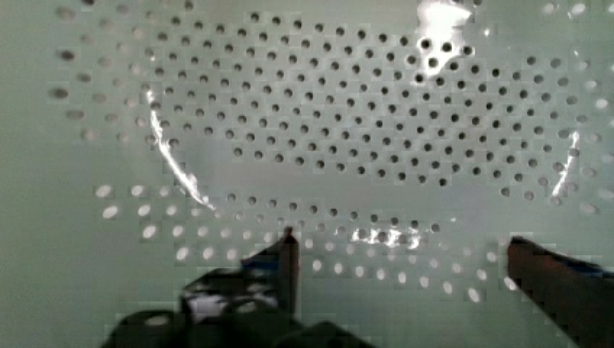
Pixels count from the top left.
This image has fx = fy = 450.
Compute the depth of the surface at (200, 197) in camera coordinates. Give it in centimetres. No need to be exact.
About 18 cm
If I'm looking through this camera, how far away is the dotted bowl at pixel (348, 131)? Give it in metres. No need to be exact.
About 0.18 m
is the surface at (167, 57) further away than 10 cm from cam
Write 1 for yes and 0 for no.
1
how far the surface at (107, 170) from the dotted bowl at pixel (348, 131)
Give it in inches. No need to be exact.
About 4 in
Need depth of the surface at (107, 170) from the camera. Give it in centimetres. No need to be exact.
About 18 cm
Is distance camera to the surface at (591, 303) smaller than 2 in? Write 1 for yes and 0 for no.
0
